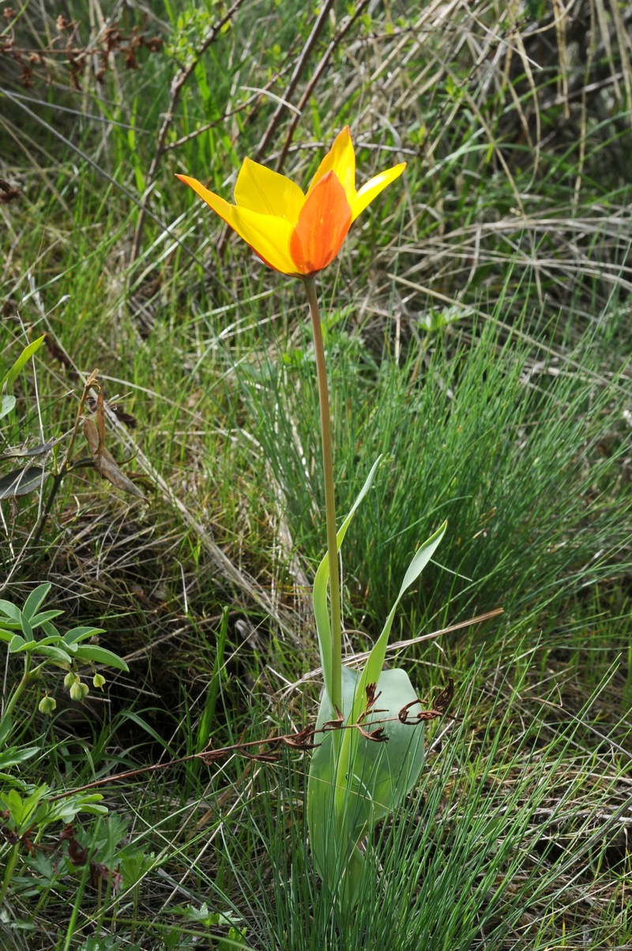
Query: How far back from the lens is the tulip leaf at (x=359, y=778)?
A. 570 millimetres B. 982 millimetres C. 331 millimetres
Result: A. 570 millimetres
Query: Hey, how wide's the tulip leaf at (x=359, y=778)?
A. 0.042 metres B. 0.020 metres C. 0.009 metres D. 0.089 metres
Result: A. 0.042 metres
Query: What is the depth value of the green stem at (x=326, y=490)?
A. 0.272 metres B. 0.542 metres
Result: B. 0.542 metres
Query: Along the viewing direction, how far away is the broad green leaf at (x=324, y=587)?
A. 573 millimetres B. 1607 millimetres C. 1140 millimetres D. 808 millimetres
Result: A. 573 millimetres
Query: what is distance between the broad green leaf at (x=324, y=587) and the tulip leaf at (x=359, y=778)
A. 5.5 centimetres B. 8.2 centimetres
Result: B. 8.2 centimetres
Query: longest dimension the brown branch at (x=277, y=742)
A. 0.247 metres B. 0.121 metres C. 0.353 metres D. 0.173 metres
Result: D. 0.173 metres
